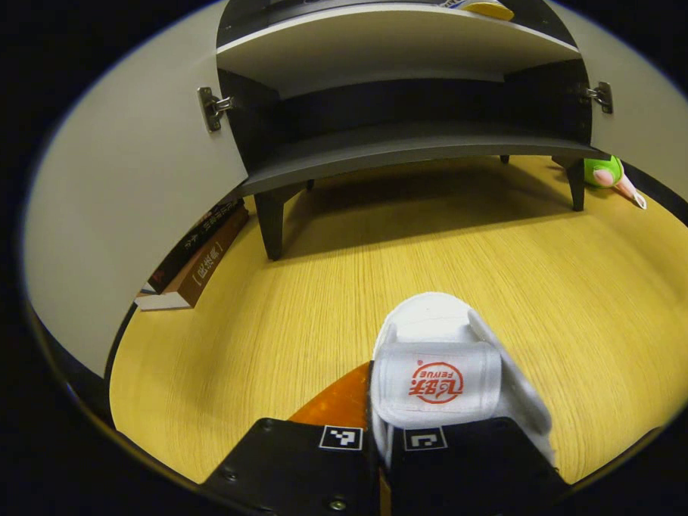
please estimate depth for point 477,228 266 millimeters
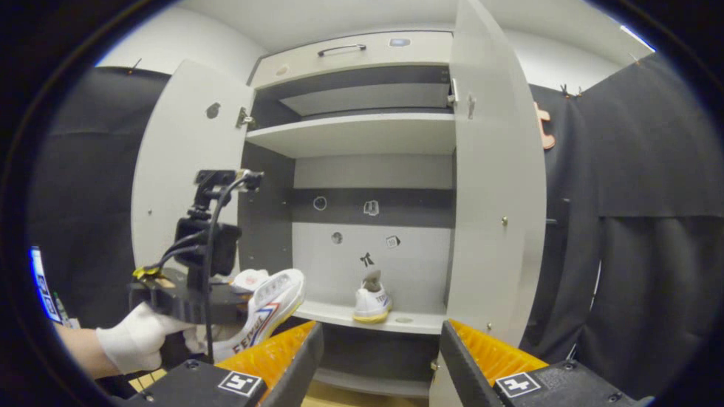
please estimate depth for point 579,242 677 millimeters
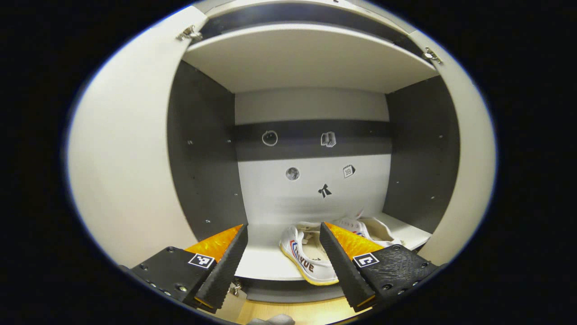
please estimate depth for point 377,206 433 millimeters
